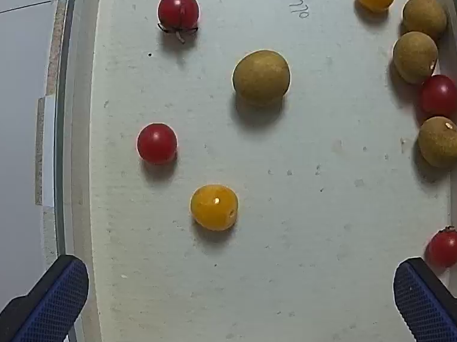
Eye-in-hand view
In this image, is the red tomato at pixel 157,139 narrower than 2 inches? yes
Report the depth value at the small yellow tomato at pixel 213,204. approximately 16.9 centimeters
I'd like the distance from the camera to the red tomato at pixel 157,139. approximately 17.2 centimeters
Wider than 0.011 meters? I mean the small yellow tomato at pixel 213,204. yes
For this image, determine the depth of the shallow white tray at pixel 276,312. approximately 18.1 centimeters
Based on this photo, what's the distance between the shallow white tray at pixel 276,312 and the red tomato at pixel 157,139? approximately 10.8 centimeters
